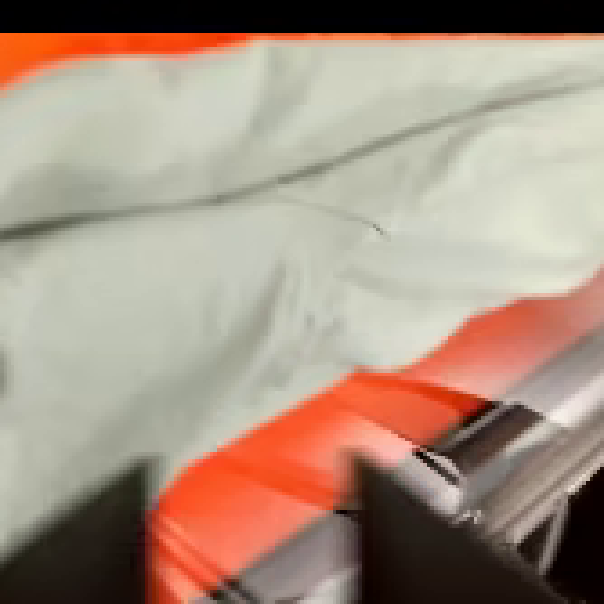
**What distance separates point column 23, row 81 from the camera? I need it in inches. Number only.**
10.4

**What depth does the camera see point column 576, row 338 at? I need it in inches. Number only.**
27.8

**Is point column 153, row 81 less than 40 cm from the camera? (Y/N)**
Y

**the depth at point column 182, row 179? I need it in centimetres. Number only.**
32.4

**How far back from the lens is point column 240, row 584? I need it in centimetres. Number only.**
48.2

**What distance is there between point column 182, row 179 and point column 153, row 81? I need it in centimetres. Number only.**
4.0

